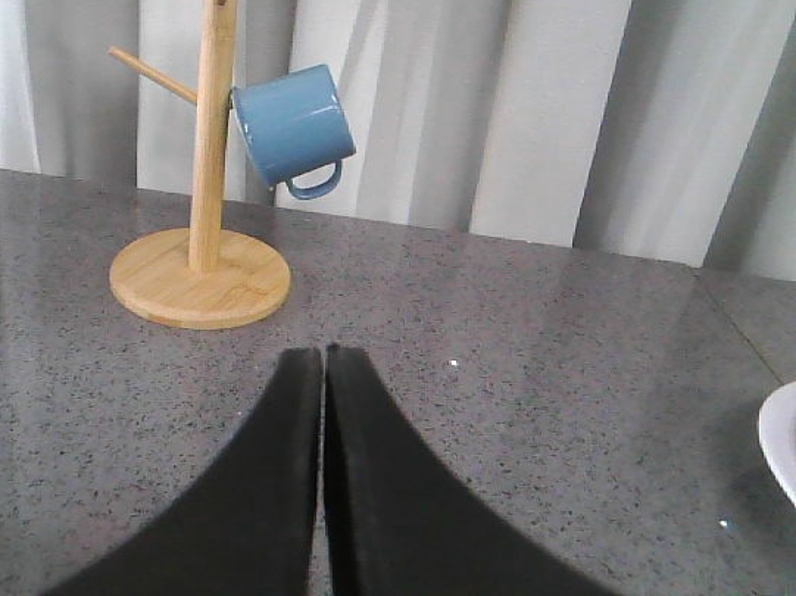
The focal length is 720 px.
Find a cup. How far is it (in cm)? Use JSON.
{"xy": [290, 116], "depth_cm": 46.5}
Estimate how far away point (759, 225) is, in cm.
68.1
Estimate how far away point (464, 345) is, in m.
0.51
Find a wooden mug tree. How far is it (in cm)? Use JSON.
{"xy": [202, 275], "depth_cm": 52.5}
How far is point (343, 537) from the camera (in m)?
0.07
